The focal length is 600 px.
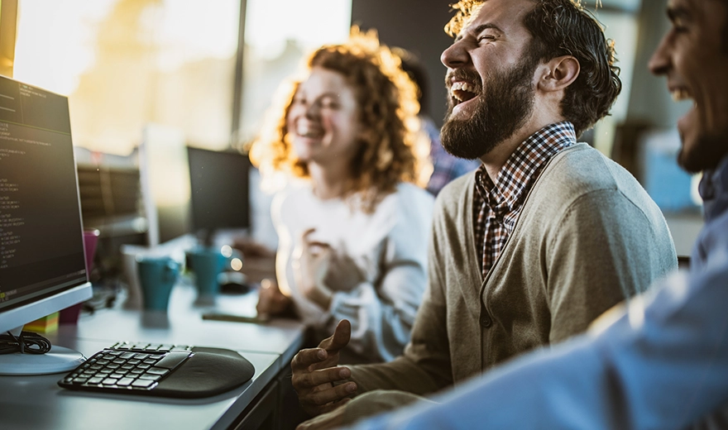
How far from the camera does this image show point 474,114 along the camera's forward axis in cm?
110

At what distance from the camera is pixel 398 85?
2.12m

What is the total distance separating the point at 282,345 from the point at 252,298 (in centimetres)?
67

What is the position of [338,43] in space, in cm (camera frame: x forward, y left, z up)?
(205, 9, 58)

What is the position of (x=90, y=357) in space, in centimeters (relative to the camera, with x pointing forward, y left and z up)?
(107, 48, -25)

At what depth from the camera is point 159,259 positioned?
1692 mm

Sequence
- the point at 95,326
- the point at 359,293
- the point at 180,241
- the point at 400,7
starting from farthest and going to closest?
1. the point at 400,7
2. the point at 180,241
3. the point at 359,293
4. the point at 95,326

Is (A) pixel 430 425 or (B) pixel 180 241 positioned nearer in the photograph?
(A) pixel 430 425

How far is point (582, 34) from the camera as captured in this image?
1101 mm

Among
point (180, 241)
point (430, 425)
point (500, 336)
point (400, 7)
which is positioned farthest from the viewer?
point (400, 7)

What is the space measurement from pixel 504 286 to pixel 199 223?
145cm

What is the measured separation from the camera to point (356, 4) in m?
3.37

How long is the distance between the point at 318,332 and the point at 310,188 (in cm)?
60

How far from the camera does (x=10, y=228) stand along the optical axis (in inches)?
39.6

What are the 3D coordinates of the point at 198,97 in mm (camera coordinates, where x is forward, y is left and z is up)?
(4754, 1307, 922)

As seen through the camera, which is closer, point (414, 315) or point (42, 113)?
point (42, 113)

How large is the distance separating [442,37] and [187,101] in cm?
370

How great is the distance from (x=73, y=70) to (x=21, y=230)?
7.88ft

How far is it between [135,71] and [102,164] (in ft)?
7.36

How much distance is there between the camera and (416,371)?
128cm

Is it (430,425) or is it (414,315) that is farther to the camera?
(414,315)

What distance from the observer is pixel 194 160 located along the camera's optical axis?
2248mm

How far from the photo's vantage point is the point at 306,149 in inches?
78.3
